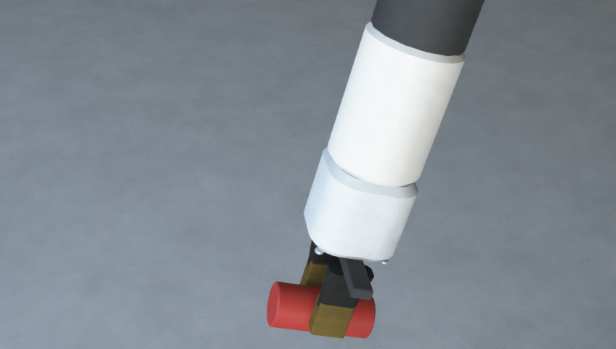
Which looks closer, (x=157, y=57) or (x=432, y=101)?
(x=432, y=101)

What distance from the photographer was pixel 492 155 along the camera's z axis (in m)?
1.048

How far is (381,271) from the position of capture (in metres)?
0.841

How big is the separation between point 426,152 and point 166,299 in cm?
46.2

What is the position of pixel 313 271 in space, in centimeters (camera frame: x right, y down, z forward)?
(0.3, 5.7, 46.3)

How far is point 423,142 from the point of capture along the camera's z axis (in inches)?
15.32

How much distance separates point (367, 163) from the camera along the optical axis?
0.390m

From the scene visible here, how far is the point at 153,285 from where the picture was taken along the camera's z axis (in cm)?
80.8

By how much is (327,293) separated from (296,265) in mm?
422

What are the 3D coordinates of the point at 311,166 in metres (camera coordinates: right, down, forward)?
(0.005, -0.011, 1.009)

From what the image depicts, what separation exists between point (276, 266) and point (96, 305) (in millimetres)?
187

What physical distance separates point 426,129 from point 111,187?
638 millimetres

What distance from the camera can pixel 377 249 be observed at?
0.414 meters

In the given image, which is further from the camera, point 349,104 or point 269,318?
point 269,318

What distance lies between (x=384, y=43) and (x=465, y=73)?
0.919 m

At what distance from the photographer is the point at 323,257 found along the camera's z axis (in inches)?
18.19

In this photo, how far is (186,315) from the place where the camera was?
0.773 meters

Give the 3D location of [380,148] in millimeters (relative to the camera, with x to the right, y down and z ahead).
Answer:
(35, -13, 385)

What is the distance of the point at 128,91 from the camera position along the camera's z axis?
1.159 meters

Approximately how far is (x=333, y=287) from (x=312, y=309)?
33 mm

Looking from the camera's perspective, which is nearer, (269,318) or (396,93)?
(396,93)

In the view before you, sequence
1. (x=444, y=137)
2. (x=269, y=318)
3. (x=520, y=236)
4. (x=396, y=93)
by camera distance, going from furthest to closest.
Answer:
(x=444, y=137), (x=520, y=236), (x=269, y=318), (x=396, y=93)

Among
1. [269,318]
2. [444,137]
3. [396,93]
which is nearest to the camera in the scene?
[396,93]
